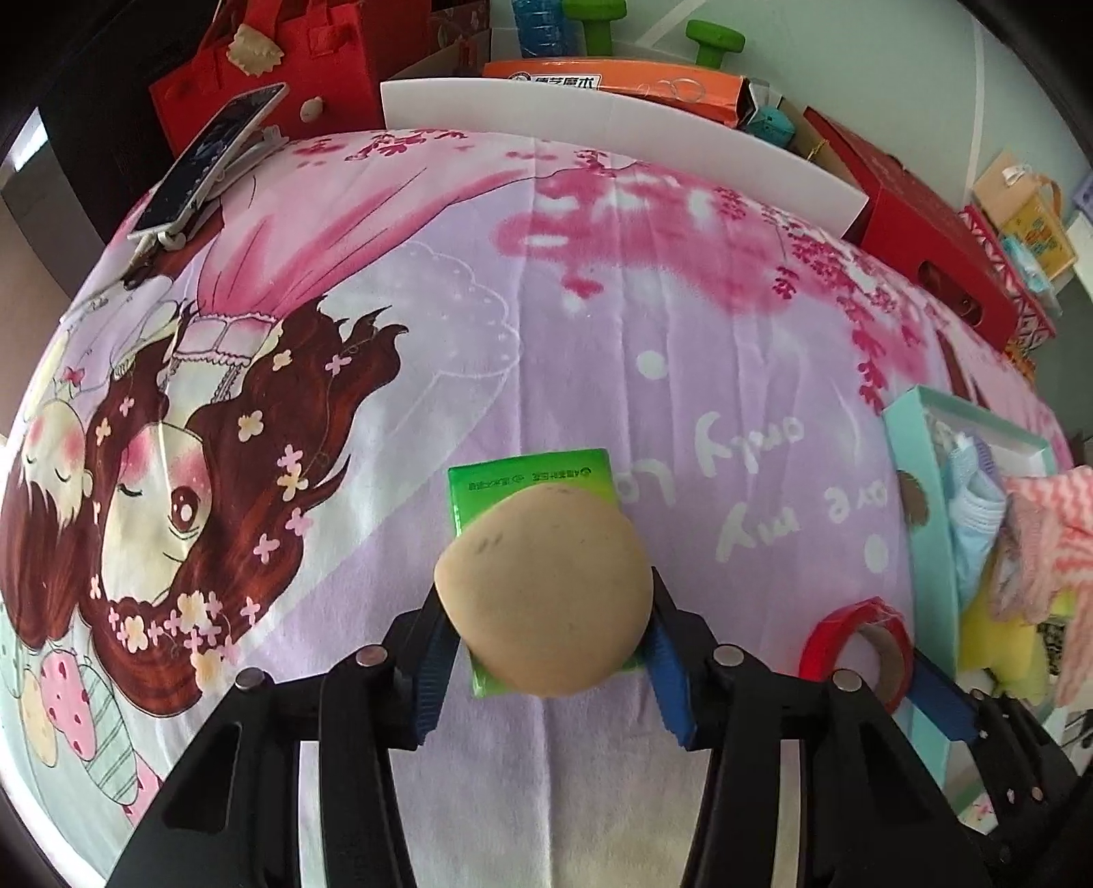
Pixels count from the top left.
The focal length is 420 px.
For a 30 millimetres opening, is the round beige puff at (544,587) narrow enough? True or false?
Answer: False
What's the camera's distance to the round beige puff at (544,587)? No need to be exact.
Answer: About 88 millimetres
